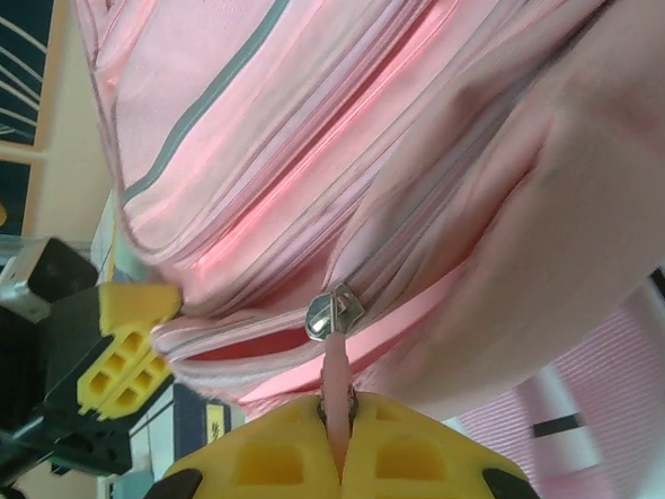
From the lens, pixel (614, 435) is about 12.5 cm away.
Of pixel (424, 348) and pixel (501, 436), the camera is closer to pixel (424, 348).
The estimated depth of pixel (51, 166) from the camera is 69.0 cm.
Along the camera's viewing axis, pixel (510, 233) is 11.0 cm out.
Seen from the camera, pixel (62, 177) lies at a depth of 71.7 cm.
